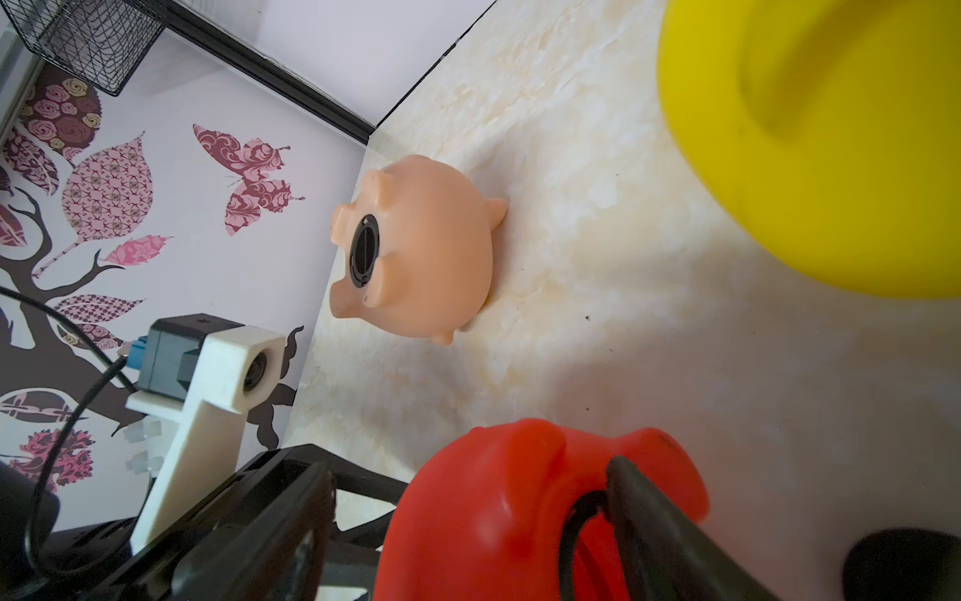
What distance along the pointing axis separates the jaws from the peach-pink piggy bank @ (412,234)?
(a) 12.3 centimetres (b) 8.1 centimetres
a
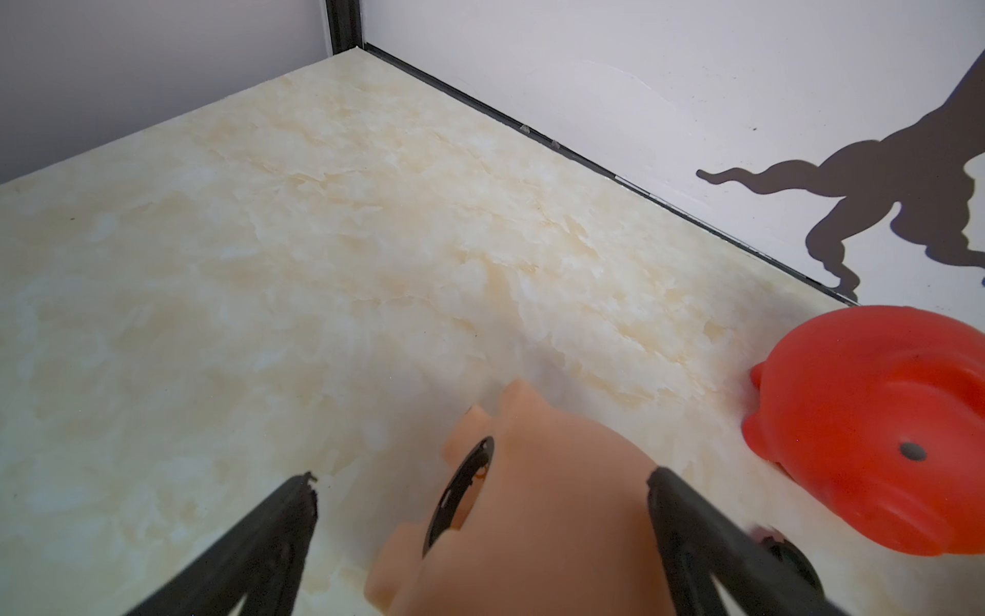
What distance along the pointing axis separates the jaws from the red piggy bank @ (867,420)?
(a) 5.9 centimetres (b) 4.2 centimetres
a
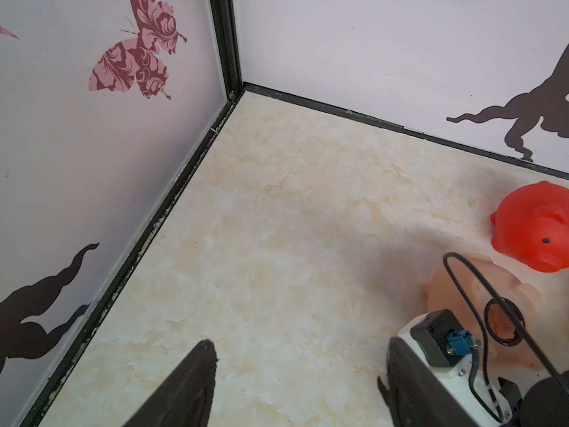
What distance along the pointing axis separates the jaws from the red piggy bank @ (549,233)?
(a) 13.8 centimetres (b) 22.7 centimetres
b
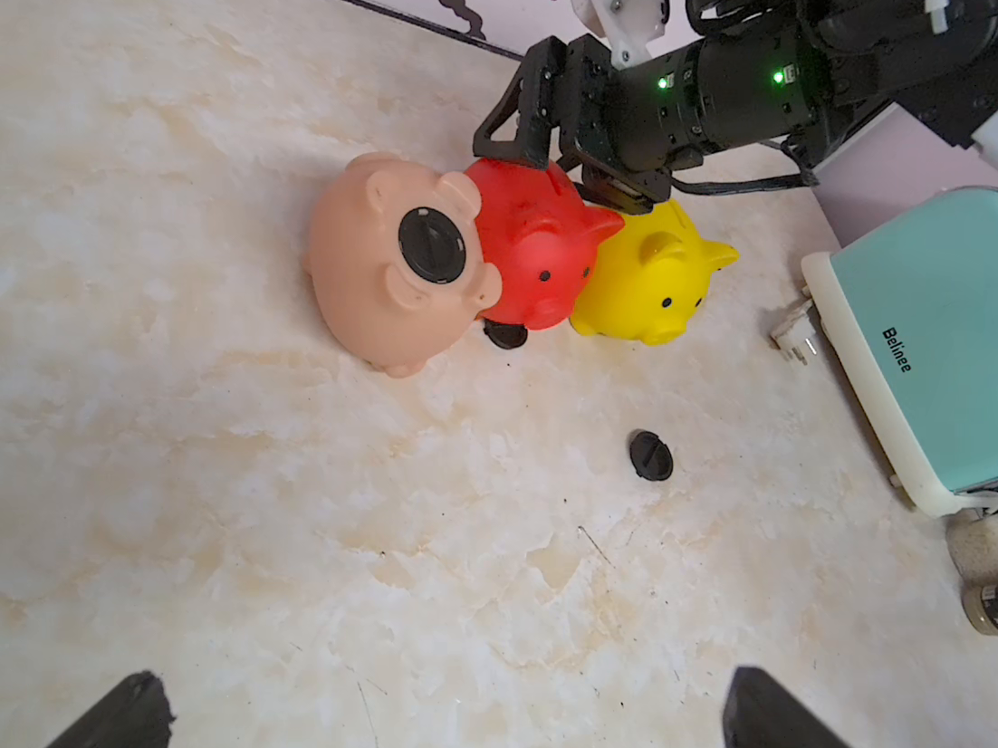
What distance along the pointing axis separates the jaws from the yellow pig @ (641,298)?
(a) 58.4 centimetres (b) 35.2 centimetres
b
